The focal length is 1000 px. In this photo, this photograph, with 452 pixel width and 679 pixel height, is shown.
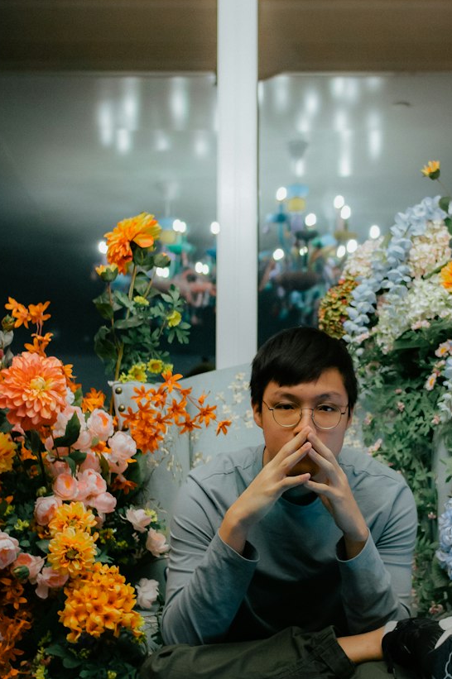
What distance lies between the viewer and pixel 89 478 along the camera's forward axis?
5.97 feet

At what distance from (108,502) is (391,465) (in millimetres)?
873

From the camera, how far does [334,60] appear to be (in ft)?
10.7

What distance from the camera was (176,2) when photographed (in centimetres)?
335

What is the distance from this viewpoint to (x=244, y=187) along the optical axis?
3.08 metres

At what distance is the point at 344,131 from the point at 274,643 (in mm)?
1949

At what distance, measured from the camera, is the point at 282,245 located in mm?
3123

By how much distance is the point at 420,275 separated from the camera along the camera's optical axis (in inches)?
97.9

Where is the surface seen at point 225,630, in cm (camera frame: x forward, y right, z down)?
(174, 0, 51)

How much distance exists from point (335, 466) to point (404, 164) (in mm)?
1663

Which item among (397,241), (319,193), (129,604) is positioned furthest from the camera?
(319,193)

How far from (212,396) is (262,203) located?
2.80ft

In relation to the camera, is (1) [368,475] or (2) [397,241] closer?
(1) [368,475]

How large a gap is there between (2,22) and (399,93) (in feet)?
4.32

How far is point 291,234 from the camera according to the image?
3.13 m

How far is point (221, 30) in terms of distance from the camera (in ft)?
10.4

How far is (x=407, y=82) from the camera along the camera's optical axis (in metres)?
3.22

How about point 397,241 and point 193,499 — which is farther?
point 397,241

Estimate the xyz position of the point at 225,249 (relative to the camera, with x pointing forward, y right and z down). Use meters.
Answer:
(3.07, 0.00, -0.27)

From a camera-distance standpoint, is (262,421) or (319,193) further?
(319,193)

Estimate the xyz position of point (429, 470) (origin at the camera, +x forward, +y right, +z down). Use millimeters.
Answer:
(2424, 498, 323)

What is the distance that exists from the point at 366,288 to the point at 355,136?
859mm

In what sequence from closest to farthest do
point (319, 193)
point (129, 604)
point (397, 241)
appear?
point (129, 604) → point (397, 241) → point (319, 193)
